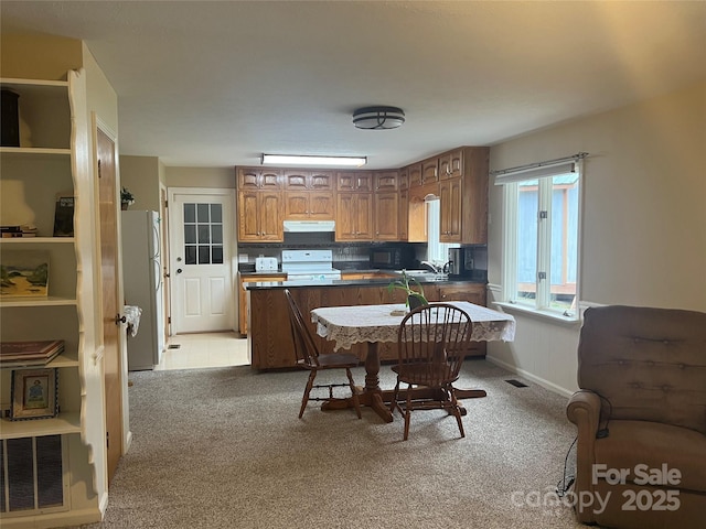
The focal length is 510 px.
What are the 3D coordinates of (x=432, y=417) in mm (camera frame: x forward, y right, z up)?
(3779, 598, -1142)

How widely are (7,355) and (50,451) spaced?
1.90 feet

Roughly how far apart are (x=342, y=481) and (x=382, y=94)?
2315 millimetres

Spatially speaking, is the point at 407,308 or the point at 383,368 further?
the point at 383,368

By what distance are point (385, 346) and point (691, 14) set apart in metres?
3.83

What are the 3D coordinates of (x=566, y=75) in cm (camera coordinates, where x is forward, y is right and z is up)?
(282, 119, 105)

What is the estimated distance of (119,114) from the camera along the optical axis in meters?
3.68

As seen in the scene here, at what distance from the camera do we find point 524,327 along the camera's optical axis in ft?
15.7

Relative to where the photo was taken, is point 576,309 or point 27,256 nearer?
point 27,256

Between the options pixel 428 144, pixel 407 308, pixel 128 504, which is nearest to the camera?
pixel 128 504

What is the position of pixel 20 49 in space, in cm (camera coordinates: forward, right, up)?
(226, -149, 96)

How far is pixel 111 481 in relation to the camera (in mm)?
2793

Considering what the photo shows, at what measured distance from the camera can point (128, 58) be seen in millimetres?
2545

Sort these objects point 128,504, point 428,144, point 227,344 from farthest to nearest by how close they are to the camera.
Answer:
point 227,344, point 428,144, point 128,504

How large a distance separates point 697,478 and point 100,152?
10.6ft

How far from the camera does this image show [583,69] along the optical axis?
2723 millimetres

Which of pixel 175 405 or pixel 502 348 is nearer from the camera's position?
pixel 175 405

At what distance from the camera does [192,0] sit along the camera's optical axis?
1.90m

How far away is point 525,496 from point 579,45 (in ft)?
7.40

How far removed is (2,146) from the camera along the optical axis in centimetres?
213

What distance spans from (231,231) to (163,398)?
3.18 meters

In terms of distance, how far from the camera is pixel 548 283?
4.55 m

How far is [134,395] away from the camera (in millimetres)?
4316
